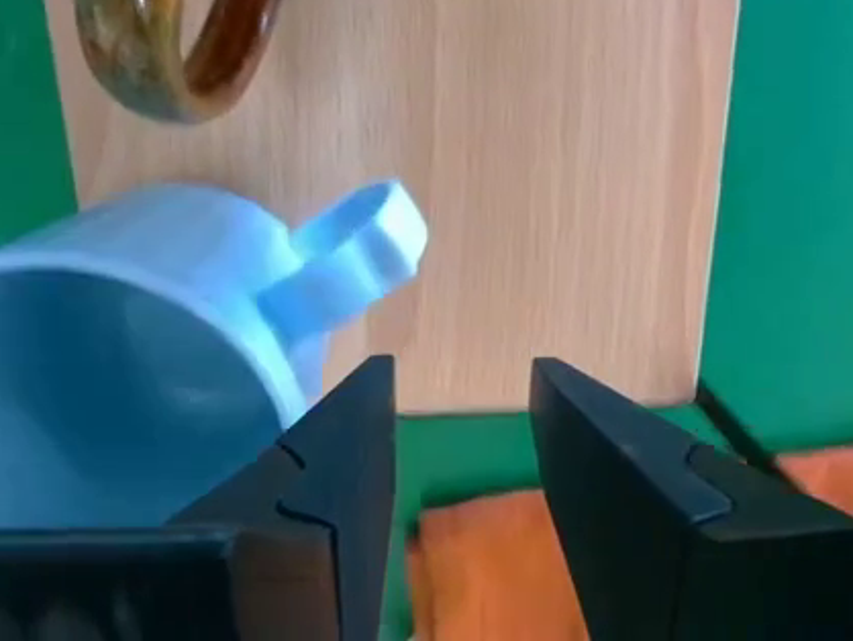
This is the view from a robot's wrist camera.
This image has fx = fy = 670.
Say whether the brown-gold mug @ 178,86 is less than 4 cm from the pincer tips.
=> No.
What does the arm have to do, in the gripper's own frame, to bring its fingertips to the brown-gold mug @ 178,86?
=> 4.9 cm left, 4.7 cm up, 1.2 cm forward.
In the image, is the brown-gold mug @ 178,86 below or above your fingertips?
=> Above.
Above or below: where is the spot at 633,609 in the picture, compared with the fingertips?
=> Below.
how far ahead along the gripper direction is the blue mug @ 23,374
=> 4.0 cm.
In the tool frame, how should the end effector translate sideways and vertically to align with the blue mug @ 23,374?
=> 10.3 cm left, 2.0 cm down.
